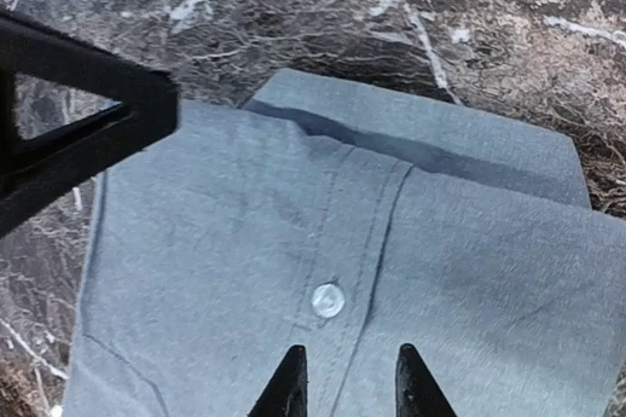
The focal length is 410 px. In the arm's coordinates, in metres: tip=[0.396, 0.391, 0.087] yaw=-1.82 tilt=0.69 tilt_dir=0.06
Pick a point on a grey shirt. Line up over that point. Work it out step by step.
Grey shirt: at (295, 193)
Spot straight below the gripper: (382, 326)
Offset right in the image: about -0.033 m
Offset up in the image: about 0.047 m
Image right, in the arm's axes = (cos(yaw), sin(yaw)) = (cos(-1.82), sin(-1.82)) = (-0.247, -0.969)
Image up, in the arm's axes = (-sin(yaw), cos(yaw)) = (0.969, -0.247)
Move = offset right * image right + offset up * image up = -0.033 * (-0.247, -0.969) + 0.047 * (0.969, -0.247) = (0.054, 0.020) m
New position = tip + move = (0.396, 0.391) + (0.054, 0.020) = (0.450, 0.411) m
Length of the move = sqrt(0.054^2 + 0.020^2) = 0.058 m
Lined up to begin with (within 0.02 m)? 0.058 >= 0.02, so no
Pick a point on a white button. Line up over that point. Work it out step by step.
White button: at (328, 301)
Spot straight below the gripper: (382, 326)
Offset right in the image: about -0.019 m
Offset up in the image: about 0.009 m
Image right, in the arm's axes = (cos(yaw), sin(yaw)) = (cos(-1.82), sin(-1.82)) = (-0.247, -0.969)
Image up, in the arm's axes = (-sin(yaw), cos(yaw)) = (0.969, -0.247)
Move = offset right * image right + offset up * image up = -0.019 * (-0.247, -0.969) + 0.009 * (0.969, -0.247) = (0.013, 0.016) m
New position = tip + move = (0.396, 0.391) + (0.013, 0.016) = (0.409, 0.407) m
Length of the move = sqrt(0.013^2 + 0.016^2) = 0.021 m
Lined up to begin with (within 0.02 m)? 0.021 >= 0.02, so no
